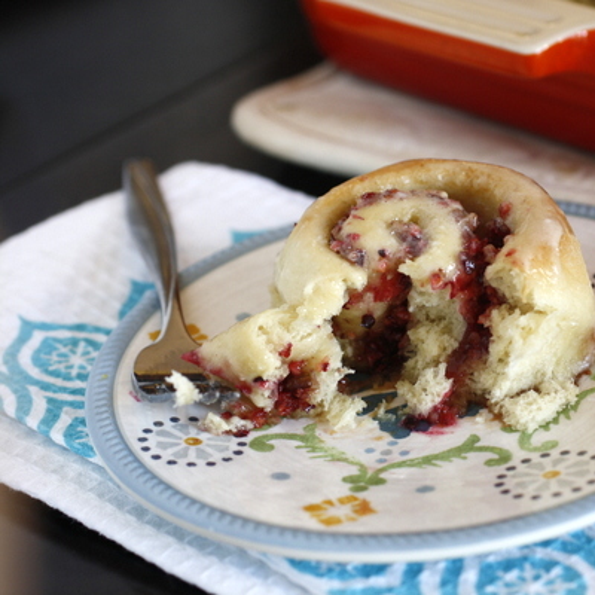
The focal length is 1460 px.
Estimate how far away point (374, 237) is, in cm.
45.1
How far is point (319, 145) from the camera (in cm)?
59.2
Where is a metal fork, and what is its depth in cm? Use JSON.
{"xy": [168, 293], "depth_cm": 48.6}
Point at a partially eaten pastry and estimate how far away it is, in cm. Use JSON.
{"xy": [417, 302], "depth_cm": 45.9}
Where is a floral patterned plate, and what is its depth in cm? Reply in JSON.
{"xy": [473, 460], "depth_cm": 41.2}
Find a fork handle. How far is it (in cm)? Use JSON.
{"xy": [153, 235], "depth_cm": 53.0}
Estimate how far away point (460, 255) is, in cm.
44.7
